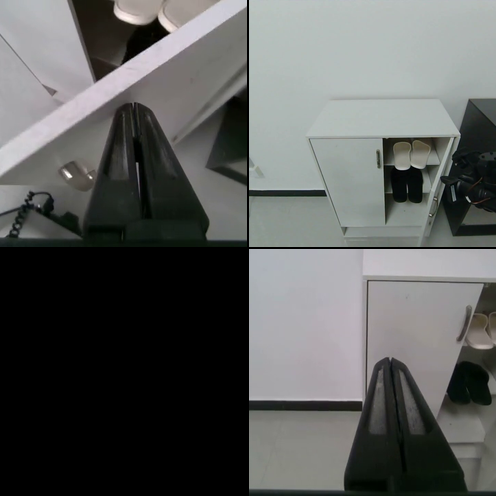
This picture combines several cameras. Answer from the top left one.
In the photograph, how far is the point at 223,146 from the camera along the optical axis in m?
0.836

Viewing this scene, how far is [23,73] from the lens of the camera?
42.50 inches

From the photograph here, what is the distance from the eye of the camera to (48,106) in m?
1.026

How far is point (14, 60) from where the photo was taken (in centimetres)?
110.0
